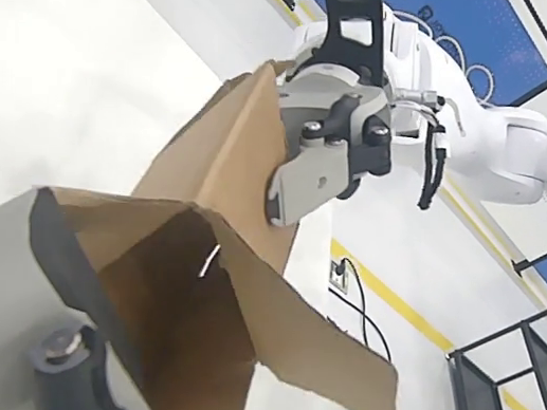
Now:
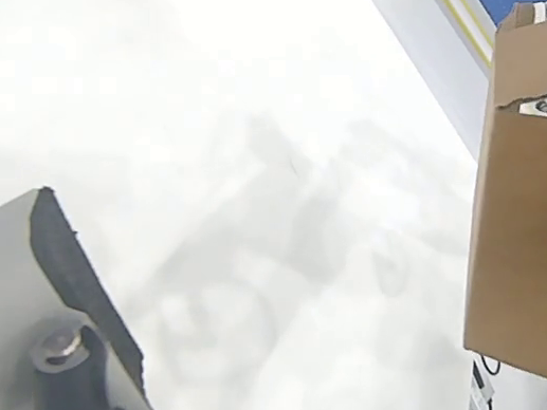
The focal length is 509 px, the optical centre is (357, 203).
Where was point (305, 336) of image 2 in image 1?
hidden
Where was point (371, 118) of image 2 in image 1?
hidden
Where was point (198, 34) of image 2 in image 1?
out of view
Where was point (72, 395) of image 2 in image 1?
on the gripper
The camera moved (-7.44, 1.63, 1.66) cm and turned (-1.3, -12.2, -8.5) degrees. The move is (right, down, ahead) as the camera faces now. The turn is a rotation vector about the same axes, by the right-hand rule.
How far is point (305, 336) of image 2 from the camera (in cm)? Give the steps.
In image 1: hidden, so can't triangulate
Estimated depth ≈ 35.9 cm
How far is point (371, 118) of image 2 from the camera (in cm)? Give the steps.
In image 1: hidden, so can't triangulate
Estimated depth ≈ 55.0 cm
